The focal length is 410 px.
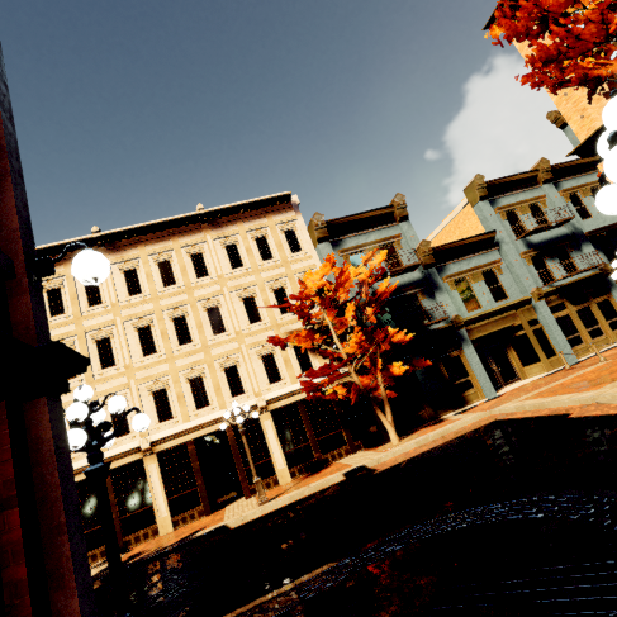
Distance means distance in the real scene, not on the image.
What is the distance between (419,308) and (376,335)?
5.02 meters

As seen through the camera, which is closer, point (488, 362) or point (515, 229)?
point (488, 362)

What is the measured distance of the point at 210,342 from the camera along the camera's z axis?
19118mm

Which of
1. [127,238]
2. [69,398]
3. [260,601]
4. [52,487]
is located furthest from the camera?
[127,238]

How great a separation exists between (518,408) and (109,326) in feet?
56.3

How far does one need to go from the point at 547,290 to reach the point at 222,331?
17.4 meters

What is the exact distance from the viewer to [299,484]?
16.2m

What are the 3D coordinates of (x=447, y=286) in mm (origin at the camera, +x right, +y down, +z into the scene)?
(7425, -1217, 21677)

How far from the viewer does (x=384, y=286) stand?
60.8 feet

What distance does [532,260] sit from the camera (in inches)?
917

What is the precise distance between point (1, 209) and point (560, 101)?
1914 cm

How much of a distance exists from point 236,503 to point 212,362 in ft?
19.4

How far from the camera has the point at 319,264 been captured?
21.3 metres

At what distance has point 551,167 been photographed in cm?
2489

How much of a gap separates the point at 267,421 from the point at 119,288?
9364 mm

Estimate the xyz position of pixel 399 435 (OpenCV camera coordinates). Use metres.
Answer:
(4.06, 5.59, 18.55)

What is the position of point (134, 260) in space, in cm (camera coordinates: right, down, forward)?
(-852, -242, 1968)

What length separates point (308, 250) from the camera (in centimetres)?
2136

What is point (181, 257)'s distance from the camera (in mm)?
19916

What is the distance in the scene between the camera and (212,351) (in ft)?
61.9

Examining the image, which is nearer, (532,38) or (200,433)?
(532,38)

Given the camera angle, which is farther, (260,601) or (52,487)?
(260,601)

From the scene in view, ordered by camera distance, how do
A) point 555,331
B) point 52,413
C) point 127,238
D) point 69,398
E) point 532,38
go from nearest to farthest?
1. point 52,413
2. point 532,38
3. point 69,398
4. point 127,238
5. point 555,331
